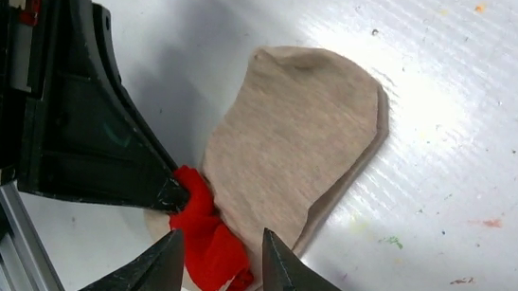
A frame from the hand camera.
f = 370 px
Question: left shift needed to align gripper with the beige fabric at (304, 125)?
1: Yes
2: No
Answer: 2

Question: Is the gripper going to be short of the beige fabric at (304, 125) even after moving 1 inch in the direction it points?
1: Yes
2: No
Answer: 1

